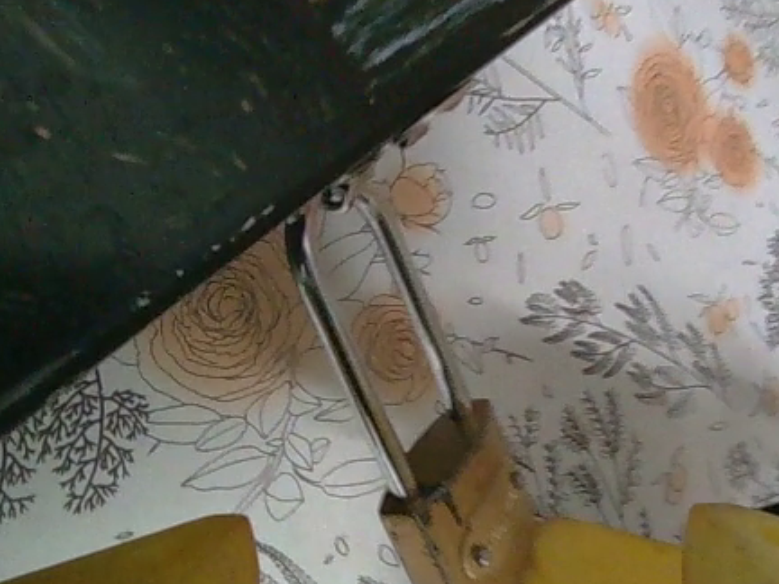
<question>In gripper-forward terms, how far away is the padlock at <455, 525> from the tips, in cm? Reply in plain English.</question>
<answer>The axial distance from the jaws to the padlock at <455, 525> is 1.5cm.</answer>
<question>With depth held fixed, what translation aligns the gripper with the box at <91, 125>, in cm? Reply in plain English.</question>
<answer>Relative to where the gripper currently aims, the box at <91, 125> lies 2.9cm to the left and 6.0cm up.</answer>
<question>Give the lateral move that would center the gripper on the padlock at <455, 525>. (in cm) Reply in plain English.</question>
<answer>The off-center distance of the padlock at <455, 525> from the gripper centerline is 0.2cm to the left.</answer>
